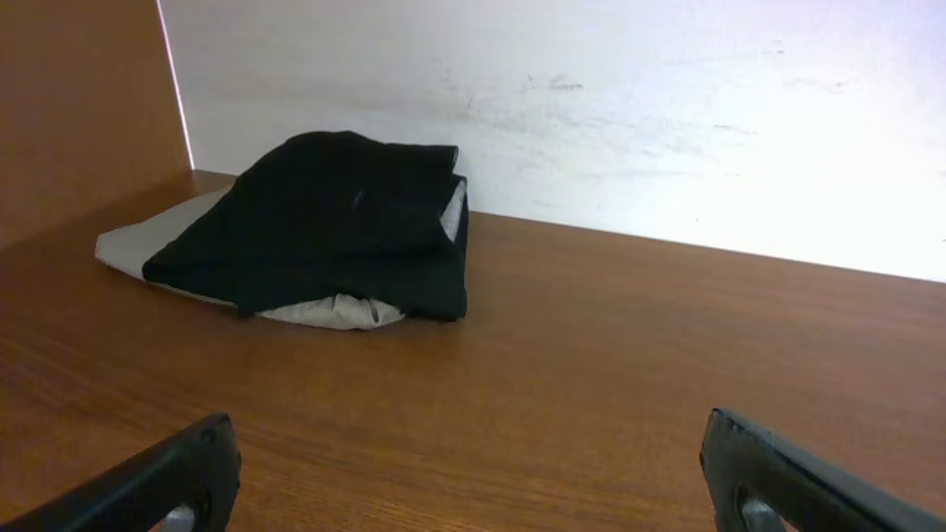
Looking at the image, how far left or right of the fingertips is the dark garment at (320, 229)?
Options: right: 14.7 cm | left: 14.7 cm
left: 14.7 cm
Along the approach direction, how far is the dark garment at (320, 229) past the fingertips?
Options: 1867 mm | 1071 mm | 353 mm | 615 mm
353 mm
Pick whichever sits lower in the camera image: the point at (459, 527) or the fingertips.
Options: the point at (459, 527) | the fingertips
the point at (459, 527)
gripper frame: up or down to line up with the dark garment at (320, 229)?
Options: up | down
down
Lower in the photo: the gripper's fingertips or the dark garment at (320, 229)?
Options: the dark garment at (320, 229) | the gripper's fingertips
the gripper's fingertips
